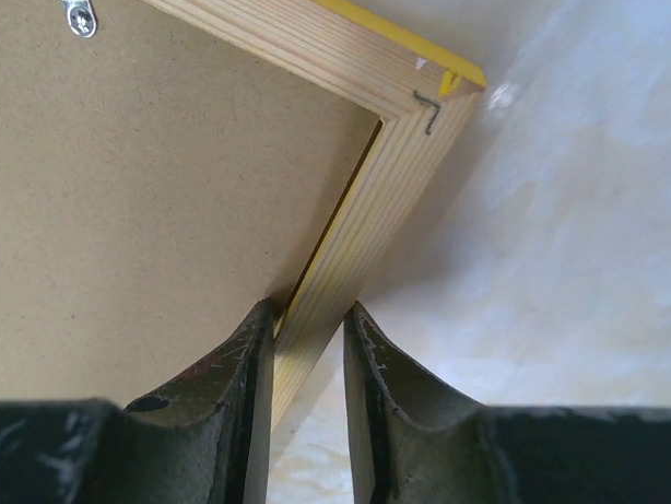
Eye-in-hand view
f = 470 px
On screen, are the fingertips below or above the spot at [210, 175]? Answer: Below.
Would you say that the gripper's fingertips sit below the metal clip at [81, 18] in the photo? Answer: Yes.
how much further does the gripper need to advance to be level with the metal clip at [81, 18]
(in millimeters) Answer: 39 mm.
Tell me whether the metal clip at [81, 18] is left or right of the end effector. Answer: Left.
